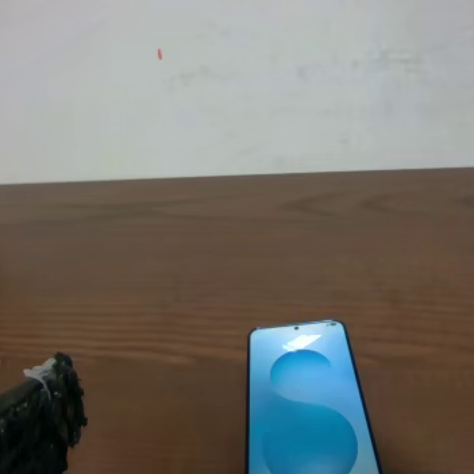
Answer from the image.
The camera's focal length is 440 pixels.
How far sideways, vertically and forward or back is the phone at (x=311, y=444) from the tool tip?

right 15 mm, down 139 mm and forward 101 mm

